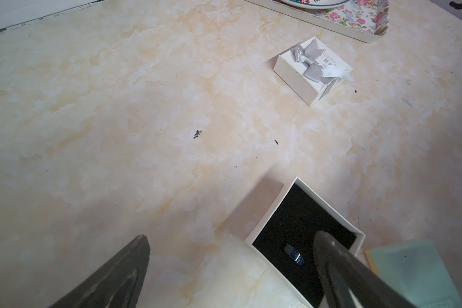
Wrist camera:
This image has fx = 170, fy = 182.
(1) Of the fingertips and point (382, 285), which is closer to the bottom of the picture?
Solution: Point (382, 285) is closer to the bottom edge than the fingertips.
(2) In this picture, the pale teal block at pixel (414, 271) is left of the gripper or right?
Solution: Hmm, right.
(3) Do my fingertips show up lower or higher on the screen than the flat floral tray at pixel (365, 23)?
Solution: In the picture, the fingertips appear lower than the flat floral tray at pixel (365, 23).
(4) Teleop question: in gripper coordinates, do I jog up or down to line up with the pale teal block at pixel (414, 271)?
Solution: In the gripper's own frame, the vertical direction toward the pale teal block at pixel (414, 271) is down.
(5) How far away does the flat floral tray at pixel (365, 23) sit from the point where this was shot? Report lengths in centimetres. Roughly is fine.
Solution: About 32 cm from the camera.
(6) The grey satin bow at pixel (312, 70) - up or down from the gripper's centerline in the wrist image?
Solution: Shift up, then it points at the grey satin bow at pixel (312, 70).
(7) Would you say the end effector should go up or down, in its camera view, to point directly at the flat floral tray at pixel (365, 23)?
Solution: Up, as the camera sees it.
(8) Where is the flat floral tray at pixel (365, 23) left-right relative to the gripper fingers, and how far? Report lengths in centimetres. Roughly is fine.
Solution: Something like 25 cm to the right.
